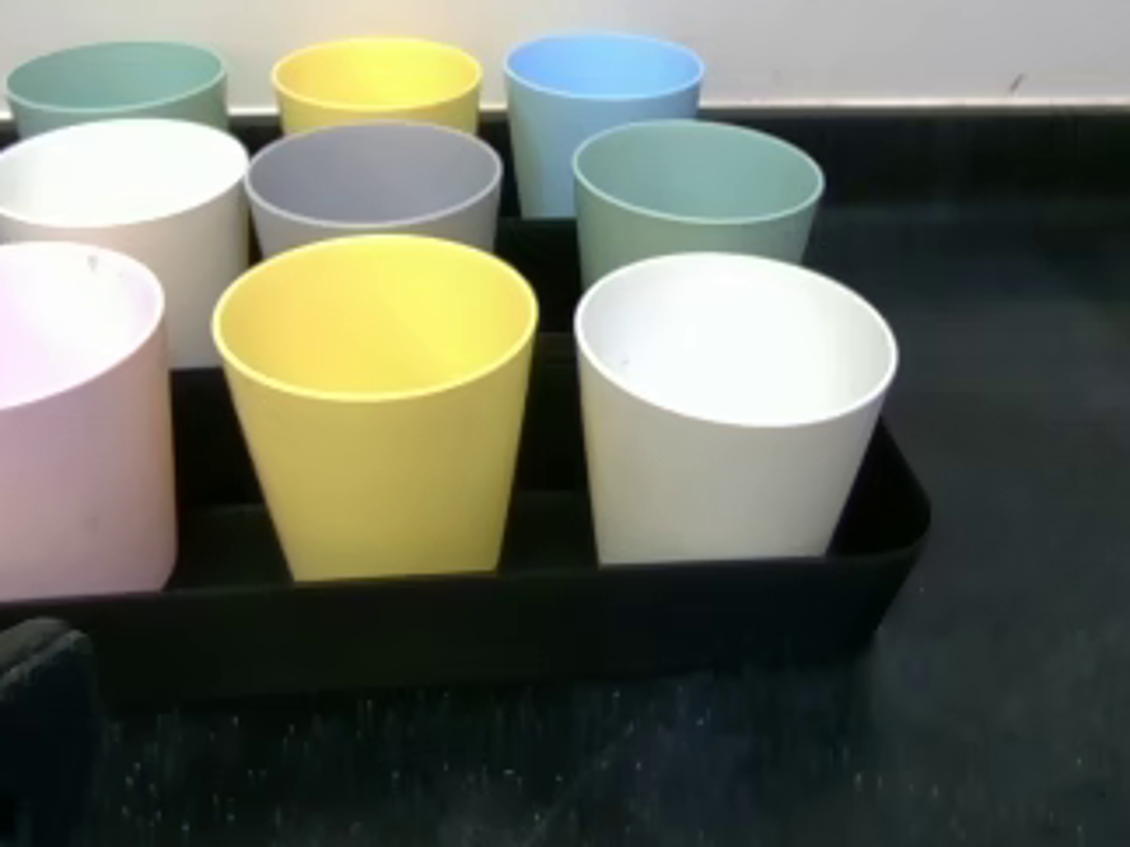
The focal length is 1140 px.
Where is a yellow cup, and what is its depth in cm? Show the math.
Position in the image: (372, 327)
Endpoints: (369, 235), (389, 571)
Apparent span = √((389 − 369)² + (571 − 235)²) = 337 px
Physical span ≈ 8.4 cm
Depth = focal length × physical span / apparent span = 1140 × 8.4 / 337 = 28.4 cm
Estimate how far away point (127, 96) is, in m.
0.414
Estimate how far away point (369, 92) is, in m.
0.424
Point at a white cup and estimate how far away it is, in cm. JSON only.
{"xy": [736, 351], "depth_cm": 30.4}
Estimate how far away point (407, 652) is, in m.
0.275
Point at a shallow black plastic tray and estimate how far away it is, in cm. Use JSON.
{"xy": [246, 631], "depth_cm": 26.4}
